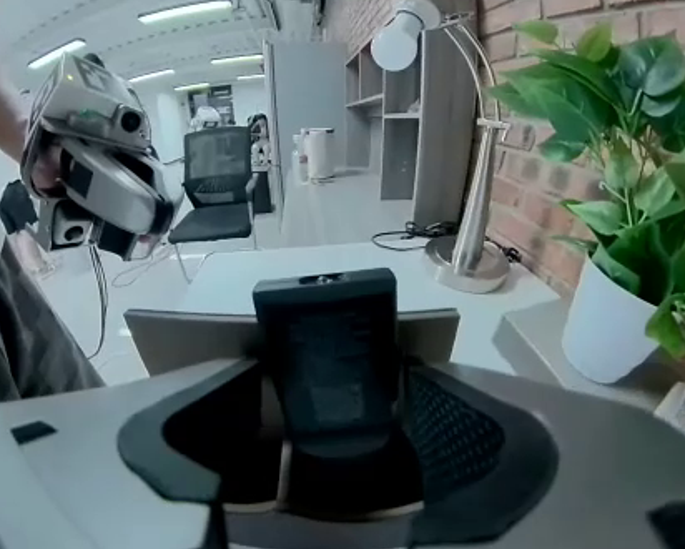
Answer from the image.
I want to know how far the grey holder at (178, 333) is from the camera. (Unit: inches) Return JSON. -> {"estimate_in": 4.0}
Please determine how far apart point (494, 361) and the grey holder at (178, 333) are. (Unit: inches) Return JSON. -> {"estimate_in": 12.1}
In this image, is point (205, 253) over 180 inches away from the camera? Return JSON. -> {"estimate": false}
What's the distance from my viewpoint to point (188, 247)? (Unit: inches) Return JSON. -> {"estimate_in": 79.8}
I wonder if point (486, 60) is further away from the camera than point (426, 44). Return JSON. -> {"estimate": false}
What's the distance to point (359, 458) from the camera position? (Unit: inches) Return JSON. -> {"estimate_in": 4.2}
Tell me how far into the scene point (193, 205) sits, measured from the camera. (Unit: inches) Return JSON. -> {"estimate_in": 62.7}
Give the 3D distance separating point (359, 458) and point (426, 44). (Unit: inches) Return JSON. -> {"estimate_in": 24.6}
